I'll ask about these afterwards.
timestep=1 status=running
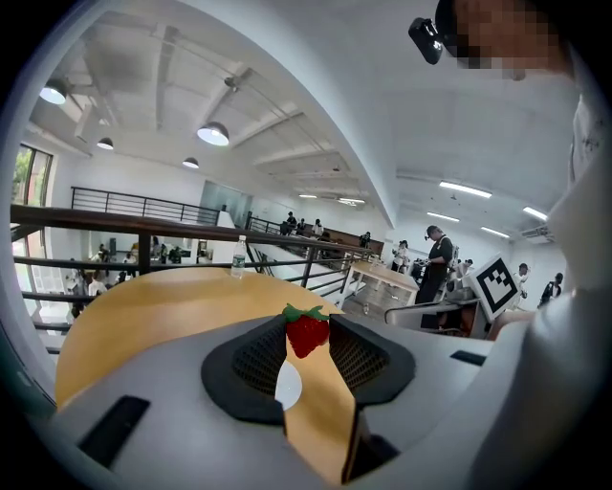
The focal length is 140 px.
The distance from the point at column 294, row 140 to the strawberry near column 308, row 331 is 5.1 m.
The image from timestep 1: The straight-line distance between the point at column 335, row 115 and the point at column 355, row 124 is 0.5 m.
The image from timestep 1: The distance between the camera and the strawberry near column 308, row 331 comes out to 0.1 m.
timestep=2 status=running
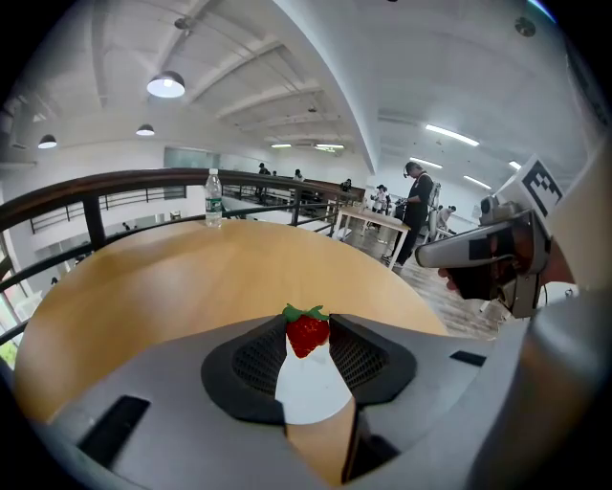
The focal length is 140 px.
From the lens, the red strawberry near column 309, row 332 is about 0.1 m away.
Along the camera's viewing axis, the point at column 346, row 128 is 4.1 m out.
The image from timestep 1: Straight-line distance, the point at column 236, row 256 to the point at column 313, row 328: 0.7 m.
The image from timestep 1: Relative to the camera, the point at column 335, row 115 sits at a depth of 1.1 m.
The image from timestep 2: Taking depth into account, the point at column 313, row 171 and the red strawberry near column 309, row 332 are 6.7 m apart.
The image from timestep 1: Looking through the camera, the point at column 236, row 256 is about 0.7 m away.
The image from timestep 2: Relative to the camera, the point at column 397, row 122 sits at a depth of 3.0 m.
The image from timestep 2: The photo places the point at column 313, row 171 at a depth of 5.9 m.
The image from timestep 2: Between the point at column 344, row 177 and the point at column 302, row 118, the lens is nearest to the point at column 302, row 118.
